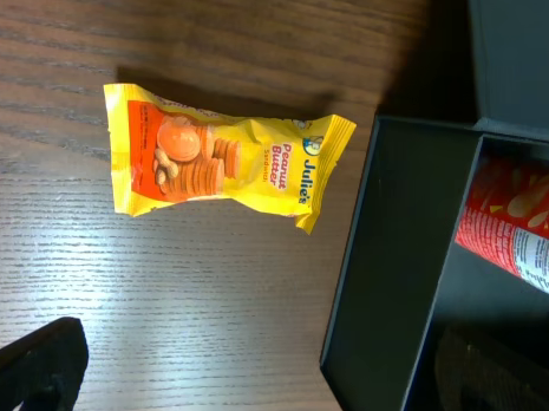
In image terms, is the yellow packet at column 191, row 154 left of the end effector?
Yes

Lateral offset direction of the can relative to the TCP: left or right?
Pretty sure it's right.

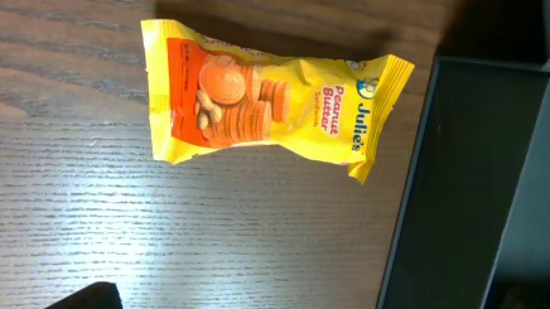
In image terms, is the yellow packet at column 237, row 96 left of the end effector?
Yes

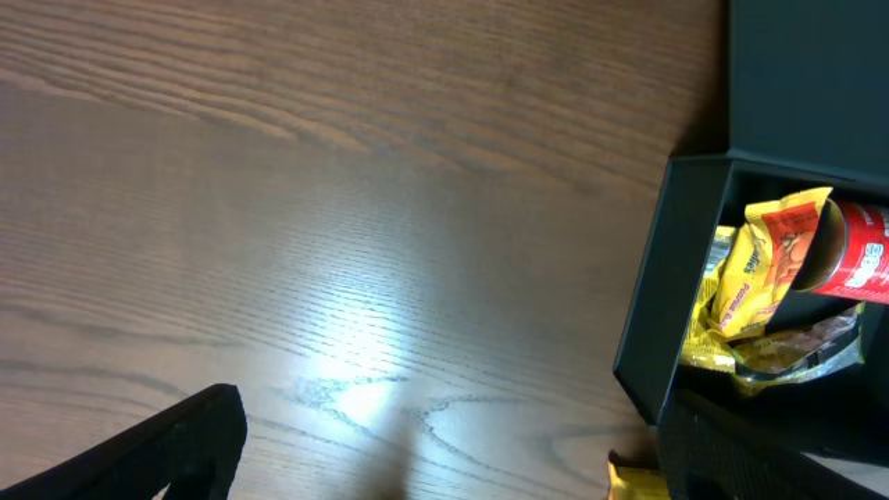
In image terms, is the yellow packet at column 773, row 240 left of the end effector?
No

